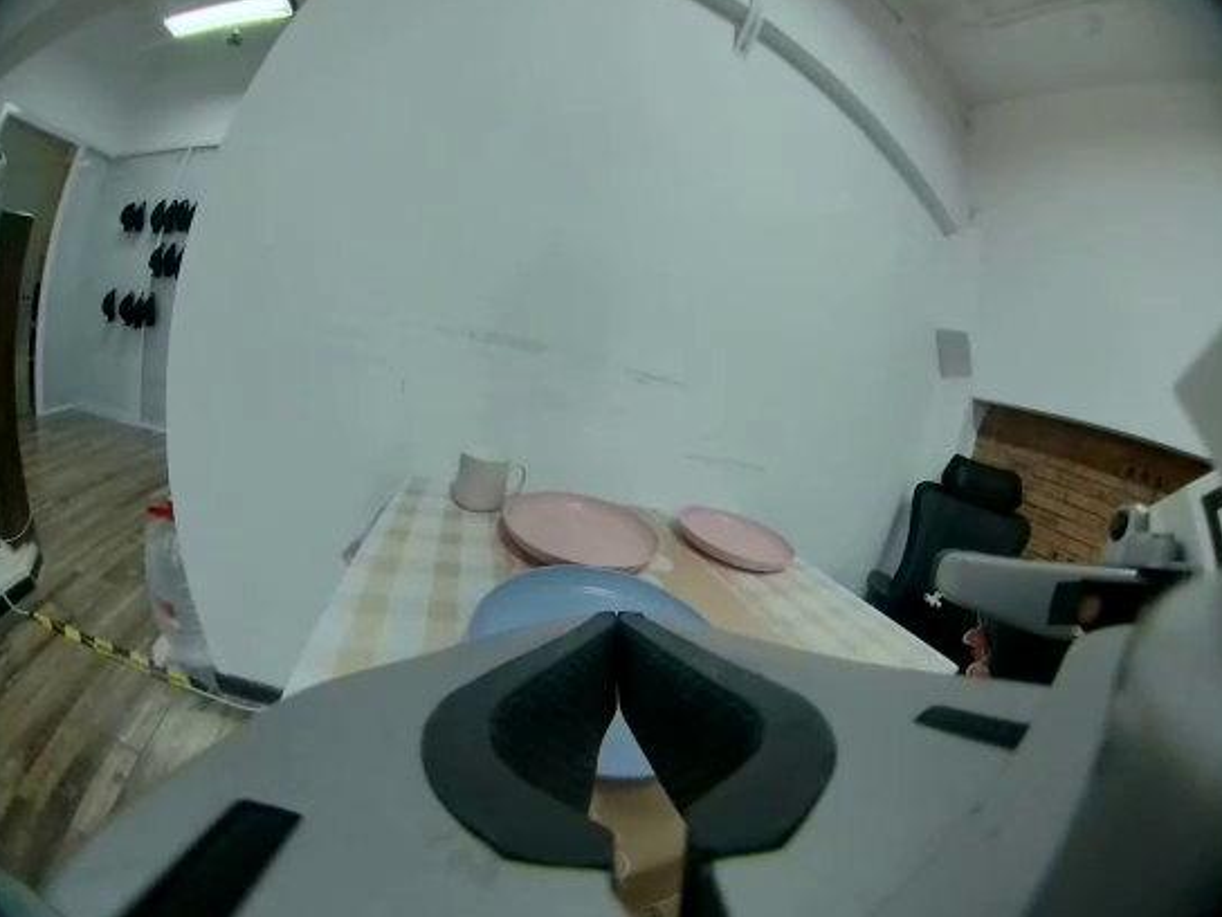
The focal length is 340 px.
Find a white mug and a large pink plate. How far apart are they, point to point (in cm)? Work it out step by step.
White mug: at (479, 491), depth ≈ 52.4 cm
Large pink plate: at (553, 527), depth ≈ 55.3 cm
Offset across the image ≈ 13.2 cm
Depth offset = 55.3 - 52.4 = 2.9 cm
Distance = √(offset across the image² + depth offset²) = √(13.2² + 2.9²) = 13.5 cm
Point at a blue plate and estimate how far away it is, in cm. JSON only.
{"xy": [544, 594], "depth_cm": 35.1}
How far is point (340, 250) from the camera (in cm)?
44.9
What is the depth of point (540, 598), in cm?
34.3
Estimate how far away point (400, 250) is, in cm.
48.7
